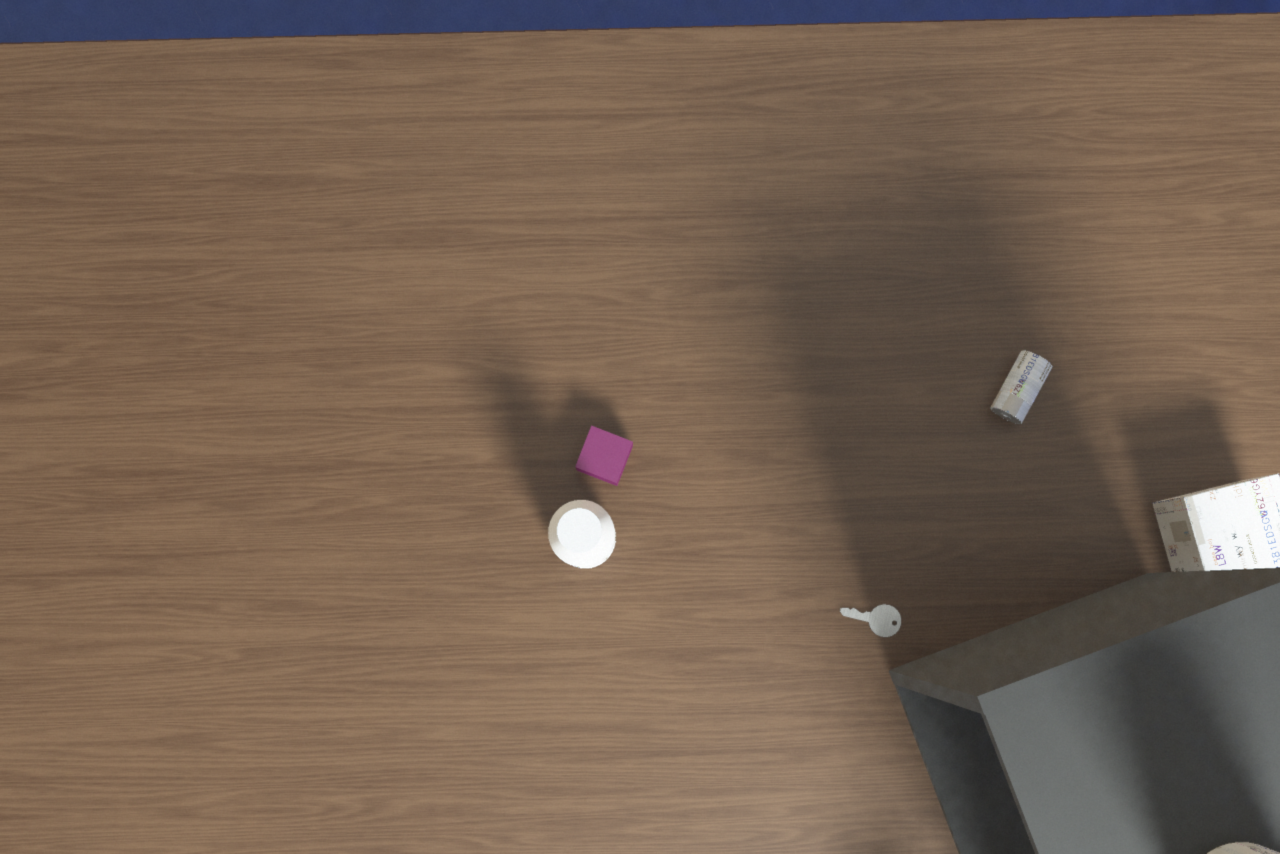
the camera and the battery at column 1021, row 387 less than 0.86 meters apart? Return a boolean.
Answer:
False
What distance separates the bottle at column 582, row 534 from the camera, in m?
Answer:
1.069 meters
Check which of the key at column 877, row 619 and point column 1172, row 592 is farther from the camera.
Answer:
The key at column 877, row 619
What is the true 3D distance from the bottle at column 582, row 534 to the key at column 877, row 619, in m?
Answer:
0.256 meters
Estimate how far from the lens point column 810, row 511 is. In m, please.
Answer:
1.194 meters
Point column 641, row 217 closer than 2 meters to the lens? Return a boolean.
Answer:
True
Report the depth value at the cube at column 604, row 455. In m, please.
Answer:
1.165 meters
